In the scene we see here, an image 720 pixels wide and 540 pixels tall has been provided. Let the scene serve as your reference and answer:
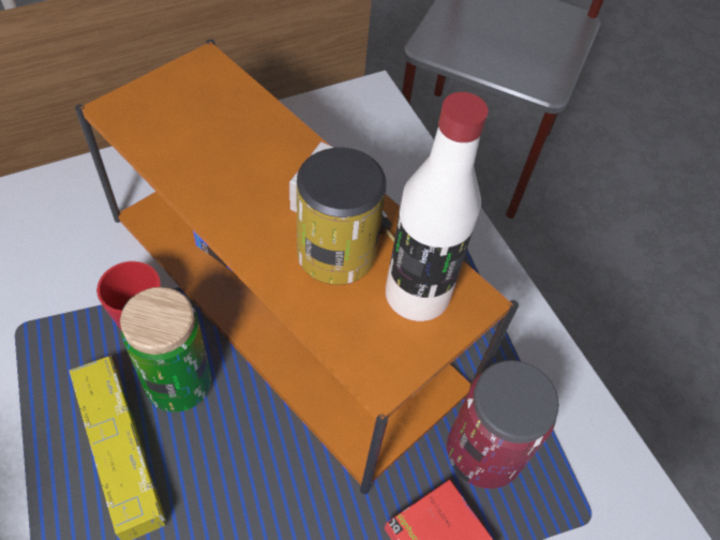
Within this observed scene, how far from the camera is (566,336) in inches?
34.74

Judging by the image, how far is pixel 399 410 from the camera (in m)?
0.802

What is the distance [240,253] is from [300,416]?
212 millimetres

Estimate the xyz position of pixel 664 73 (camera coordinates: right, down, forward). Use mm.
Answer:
(1084, -699, 2593)

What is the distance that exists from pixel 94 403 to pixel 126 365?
0.074m

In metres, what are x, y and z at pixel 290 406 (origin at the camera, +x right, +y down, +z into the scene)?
(-0.076, 0.150, 0.801)

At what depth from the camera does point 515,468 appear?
719 millimetres

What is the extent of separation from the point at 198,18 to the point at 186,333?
20.27 inches

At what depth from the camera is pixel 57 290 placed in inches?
34.23

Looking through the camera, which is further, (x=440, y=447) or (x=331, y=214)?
(x=440, y=447)

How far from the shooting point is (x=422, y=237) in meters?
0.554

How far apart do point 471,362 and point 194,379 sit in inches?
12.51

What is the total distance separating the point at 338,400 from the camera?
0.804m

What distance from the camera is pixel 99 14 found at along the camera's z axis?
0.929 m

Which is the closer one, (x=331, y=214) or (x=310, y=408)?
(x=331, y=214)

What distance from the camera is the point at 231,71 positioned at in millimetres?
814

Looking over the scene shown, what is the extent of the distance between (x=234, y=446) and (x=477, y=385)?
0.275 meters

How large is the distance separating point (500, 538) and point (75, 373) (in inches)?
18.66

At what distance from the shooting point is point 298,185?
59.2cm

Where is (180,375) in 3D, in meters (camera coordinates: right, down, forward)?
(-0.177, 0.104, 0.723)
